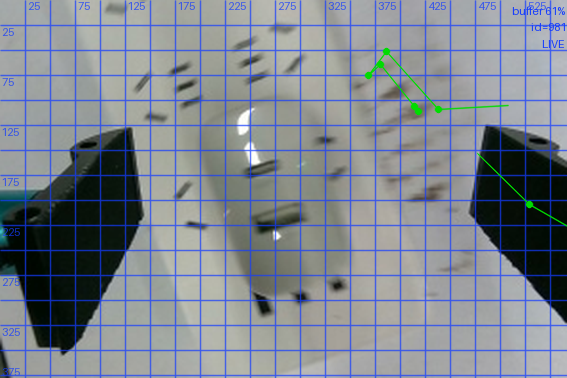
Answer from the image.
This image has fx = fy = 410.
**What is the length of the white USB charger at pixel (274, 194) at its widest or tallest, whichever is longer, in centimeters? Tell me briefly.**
About 6.7 centimeters, I think.

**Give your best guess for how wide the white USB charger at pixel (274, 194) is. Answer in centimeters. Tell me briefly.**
roughly 4.0 centimeters

